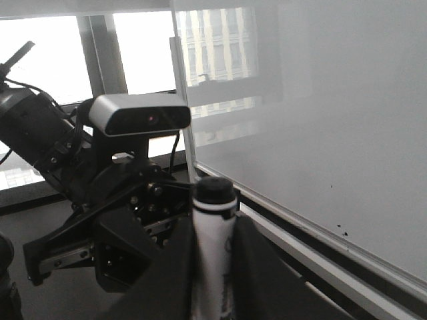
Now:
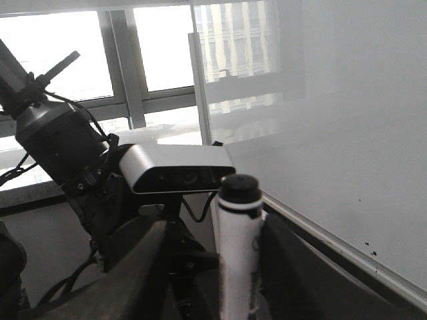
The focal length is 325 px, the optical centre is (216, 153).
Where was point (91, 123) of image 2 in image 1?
moved
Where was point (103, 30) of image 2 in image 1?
[83, 35]
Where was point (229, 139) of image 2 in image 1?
[210, 141]
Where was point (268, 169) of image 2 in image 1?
[249, 165]
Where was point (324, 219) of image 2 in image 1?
[300, 207]
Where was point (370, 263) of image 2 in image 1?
[342, 243]
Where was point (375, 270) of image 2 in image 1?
[346, 249]
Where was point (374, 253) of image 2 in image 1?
[345, 234]
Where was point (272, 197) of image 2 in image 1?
[253, 190]
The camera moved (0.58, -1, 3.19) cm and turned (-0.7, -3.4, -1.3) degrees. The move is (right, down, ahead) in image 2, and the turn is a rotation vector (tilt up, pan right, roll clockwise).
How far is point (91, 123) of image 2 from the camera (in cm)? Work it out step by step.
Same point in image 1: it moved, so can't triangulate
Depth by eye ≈ 32.3 cm
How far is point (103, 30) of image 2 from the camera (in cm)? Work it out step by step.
Same point in image 1: (83, 35)
Lens distortion: small
Corrected for the turn = (83, 35) rotated by (0.7, 3.4, 1.3) degrees = (107, 30)
Parallax in x = 107 − 103 = 4 px, too small to triangulate
Depth by eye ≈ 147.1 cm
